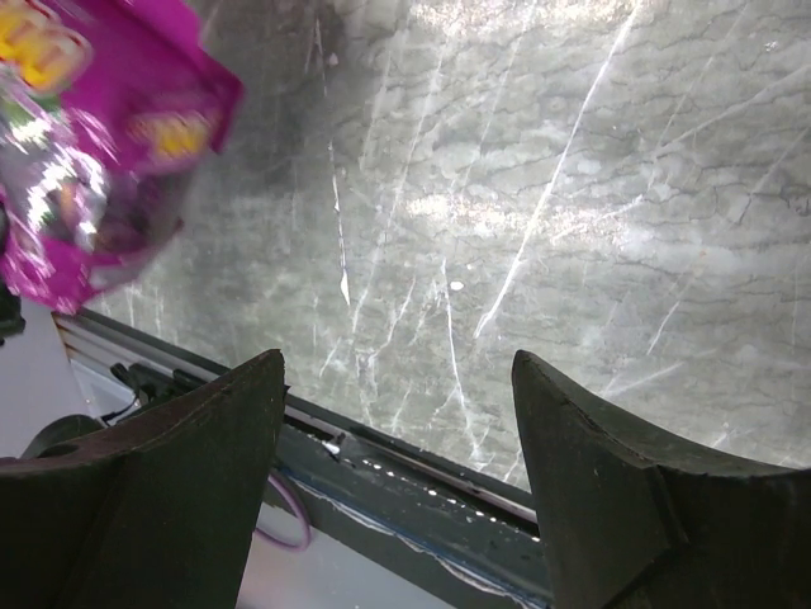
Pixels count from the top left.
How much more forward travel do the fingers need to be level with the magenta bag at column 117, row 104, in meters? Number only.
0.108
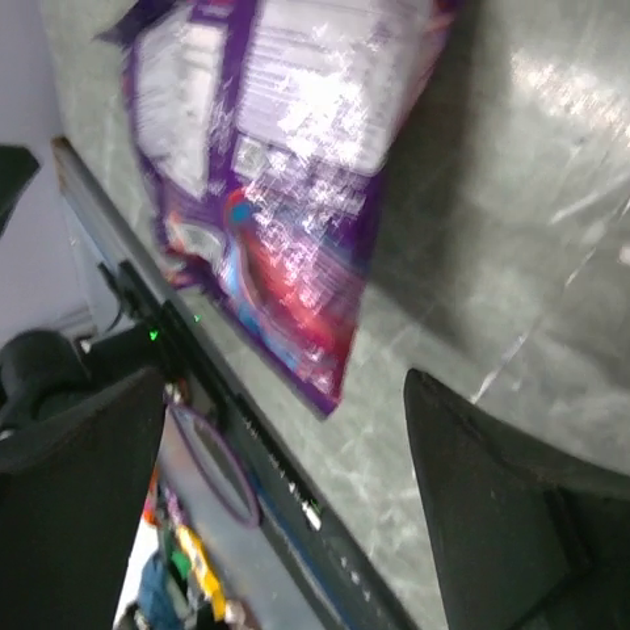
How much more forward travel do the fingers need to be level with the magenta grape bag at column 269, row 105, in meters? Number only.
0.071
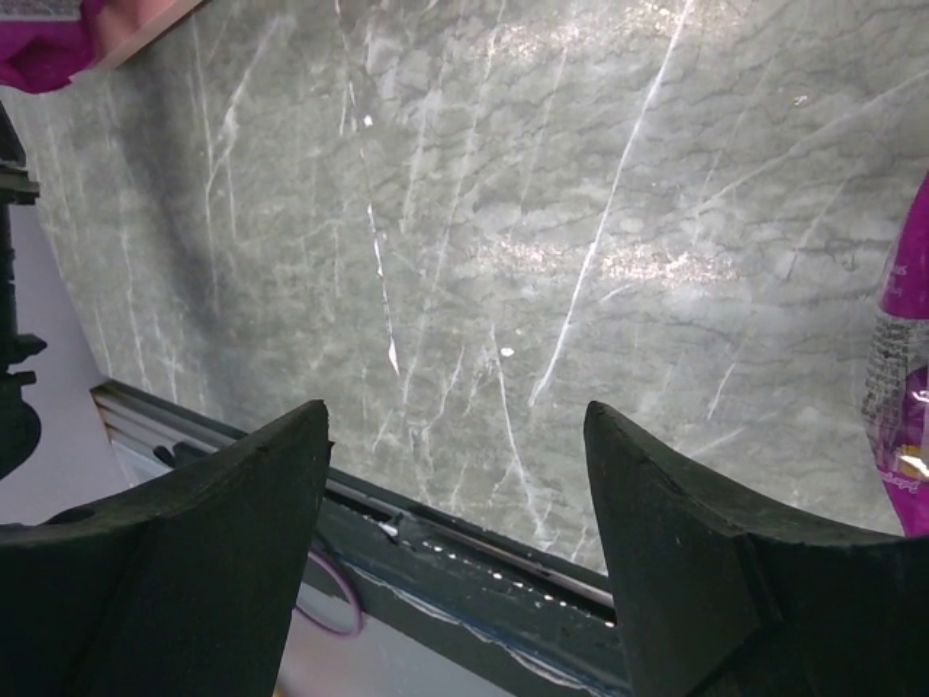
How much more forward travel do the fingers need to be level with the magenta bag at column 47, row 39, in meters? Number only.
0.283
